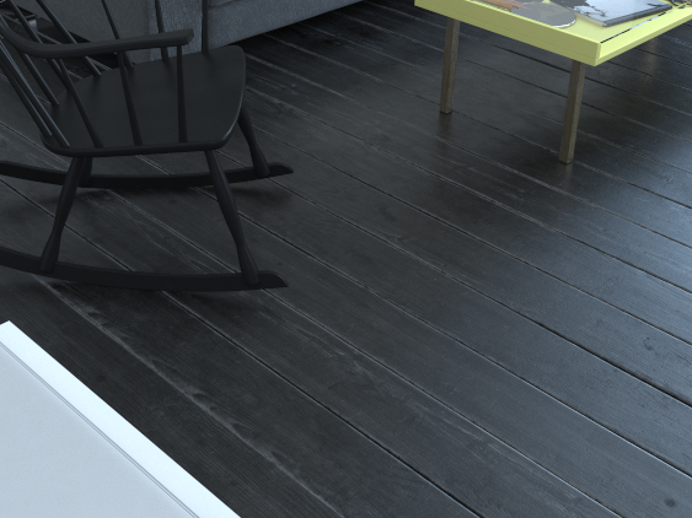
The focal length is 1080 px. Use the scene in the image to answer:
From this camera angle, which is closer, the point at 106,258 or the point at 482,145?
the point at 106,258

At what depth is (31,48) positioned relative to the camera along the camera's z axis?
2.10 meters

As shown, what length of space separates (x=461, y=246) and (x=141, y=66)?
888mm

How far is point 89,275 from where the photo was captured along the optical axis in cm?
242

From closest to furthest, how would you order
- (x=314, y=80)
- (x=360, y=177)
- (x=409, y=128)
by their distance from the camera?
(x=360, y=177) → (x=409, y=128) → (x=314, y=80)

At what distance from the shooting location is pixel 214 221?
2680mm

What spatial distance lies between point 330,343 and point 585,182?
99 centimetres

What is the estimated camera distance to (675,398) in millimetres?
2214

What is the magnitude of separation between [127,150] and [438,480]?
901 mm

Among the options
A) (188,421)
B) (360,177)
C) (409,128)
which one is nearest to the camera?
(188,421)

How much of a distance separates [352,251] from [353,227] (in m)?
0.11

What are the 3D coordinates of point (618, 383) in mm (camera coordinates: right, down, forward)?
(542, 243, 2236)

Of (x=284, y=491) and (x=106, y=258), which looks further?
(x=106, y=258)

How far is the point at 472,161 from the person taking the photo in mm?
2993

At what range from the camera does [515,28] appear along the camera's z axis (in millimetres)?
2855

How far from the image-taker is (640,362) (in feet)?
7.51

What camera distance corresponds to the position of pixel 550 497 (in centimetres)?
197

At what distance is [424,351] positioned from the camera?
2292 mm

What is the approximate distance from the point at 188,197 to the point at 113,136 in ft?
1.68

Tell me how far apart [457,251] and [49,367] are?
1.65m

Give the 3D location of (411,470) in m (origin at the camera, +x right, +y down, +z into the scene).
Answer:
(0.11, 0.37, 2.01)

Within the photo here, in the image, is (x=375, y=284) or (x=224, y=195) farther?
(x=375, y=284)

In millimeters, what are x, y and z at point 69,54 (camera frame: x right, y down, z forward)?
(-548, -402, 2095)
